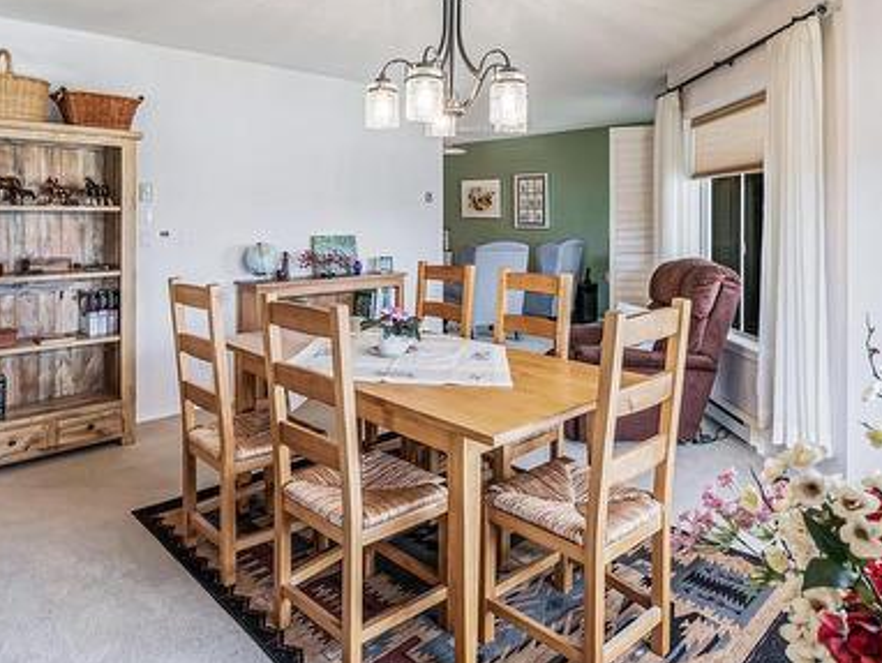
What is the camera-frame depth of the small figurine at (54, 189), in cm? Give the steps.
Edge pixels: (37, 191), (75, 191)
Real size parallel to the image plane ≈ 20.8 cm
Size in pixels = 75 - 37 = 38 px
Focal length ≈ 660 px
Distance from the camera = focal length * real size / size in pixels = 660 * 20.8 / 38 = 361.3 cm
